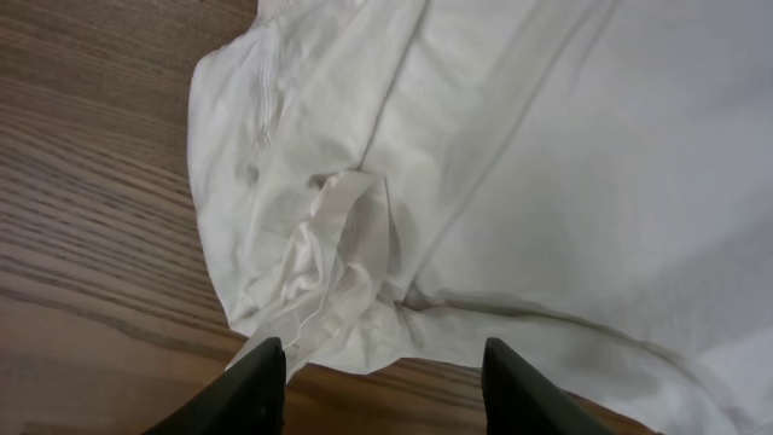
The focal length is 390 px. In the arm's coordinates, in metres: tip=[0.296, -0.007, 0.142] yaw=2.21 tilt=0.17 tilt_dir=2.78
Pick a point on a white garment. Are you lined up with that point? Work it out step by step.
White garment: at (484, 162)
Going straight down, the gripper lands at: (351, 188)
Offset right in the image ≈ 0.084 m
Offset up in the image ≈ 0.011 m
Image right, in the arm's axes = (cos(yaw), sin(yaw)) = (cos(2.21), sin(2.21)) = (-0.597, 0.803)
Image up, in the arm's axes = (-sin(yaw), cos(yaw)) = (-0.803, -0.597)
Move = offset right × image right + offset up × image up = 0.084 × (-0.597, 0.803) + 0.011 × (-0.803, -0.597) = (-0.059, 0.061) m
New position = tip + move = (0.296, -0.007) + (-0.059, 0.061) = (0.237, 0.054) m
Length of the move = √((-0.059)² + 0.061²) = 0.085 m
Lined up (within 0.02 m)? 0.085 ≥ 0.02, so no
